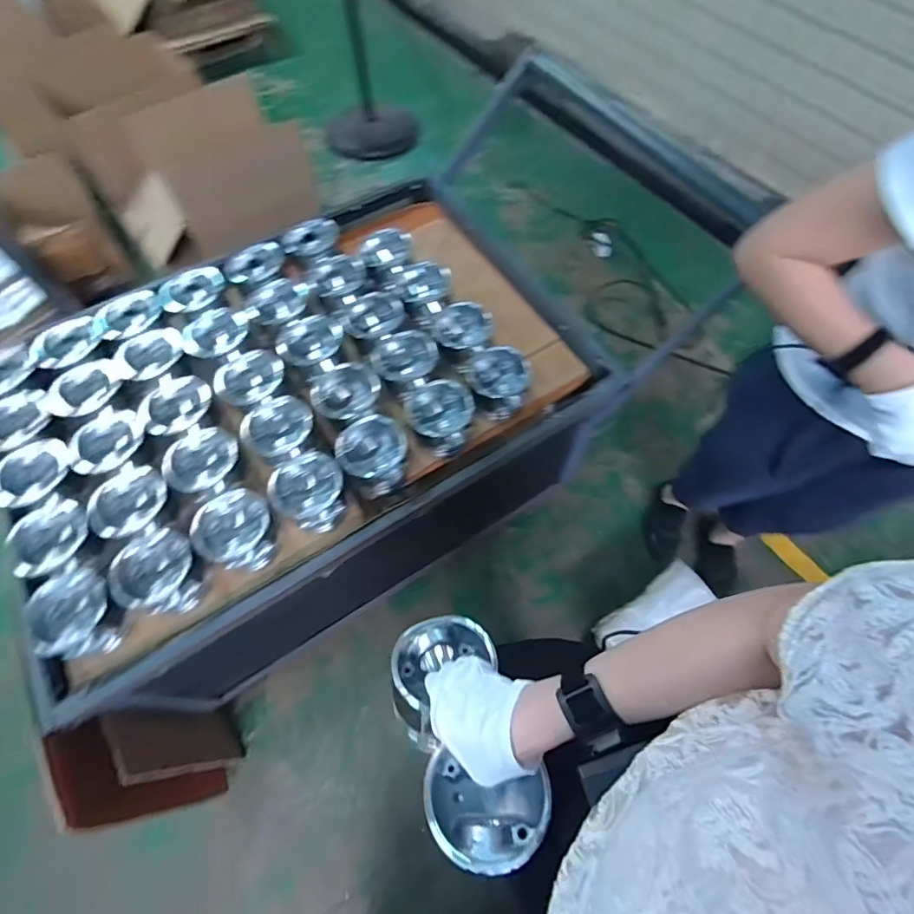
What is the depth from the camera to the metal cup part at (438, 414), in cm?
90.9
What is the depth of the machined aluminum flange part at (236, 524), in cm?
81.7
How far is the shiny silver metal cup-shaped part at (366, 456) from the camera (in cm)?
87.2
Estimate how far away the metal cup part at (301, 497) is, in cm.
84.1
